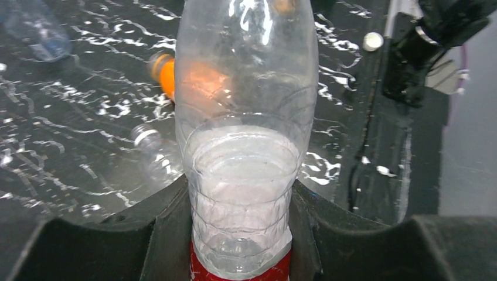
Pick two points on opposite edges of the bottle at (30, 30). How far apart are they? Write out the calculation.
Actual size ≈ 5.4 cm
Edge pixels: (18, 39), (53, 14)
Size in pixels = √((53 - 18)² + (39 - 14)²) = 43 px
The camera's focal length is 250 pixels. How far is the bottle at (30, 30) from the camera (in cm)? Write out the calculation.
Depth = focal length × actual size / size in pixels = 250 × 5.4 / 43 = 31.4 cm
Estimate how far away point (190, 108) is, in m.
0.090
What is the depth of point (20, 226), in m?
0.034
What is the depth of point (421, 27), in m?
0.378
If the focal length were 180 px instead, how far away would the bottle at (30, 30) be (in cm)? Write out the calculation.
Depth = focal length × actual size / size in pixels = 180 × 5.4 / 43 = 22.6 cm
